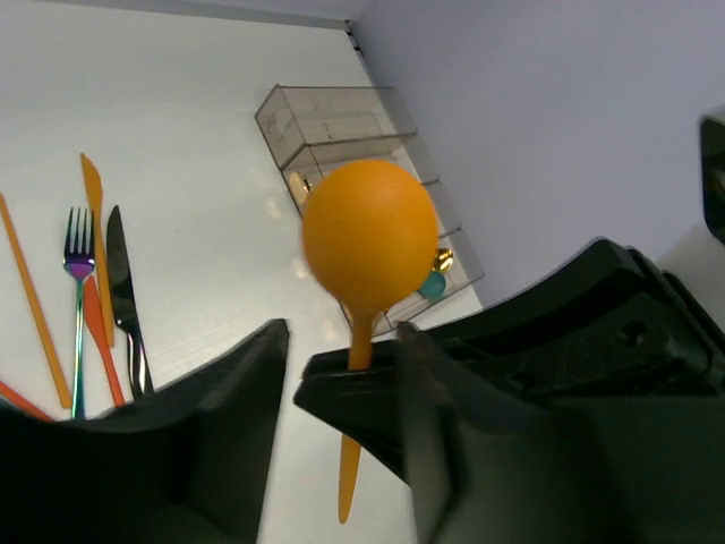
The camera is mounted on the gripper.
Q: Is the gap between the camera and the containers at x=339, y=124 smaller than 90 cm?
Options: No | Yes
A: Yes
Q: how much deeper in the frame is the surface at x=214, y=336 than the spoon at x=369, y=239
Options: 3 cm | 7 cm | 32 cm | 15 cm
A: 32 cm
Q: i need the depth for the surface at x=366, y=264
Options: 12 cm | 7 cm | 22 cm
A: 12 cm
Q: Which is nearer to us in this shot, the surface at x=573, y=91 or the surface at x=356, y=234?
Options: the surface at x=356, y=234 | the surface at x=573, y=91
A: the surface at x=356, y=234
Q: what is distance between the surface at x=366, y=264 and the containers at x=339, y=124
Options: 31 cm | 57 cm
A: 57 cm
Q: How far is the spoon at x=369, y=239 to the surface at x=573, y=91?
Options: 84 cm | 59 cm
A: 59 cm
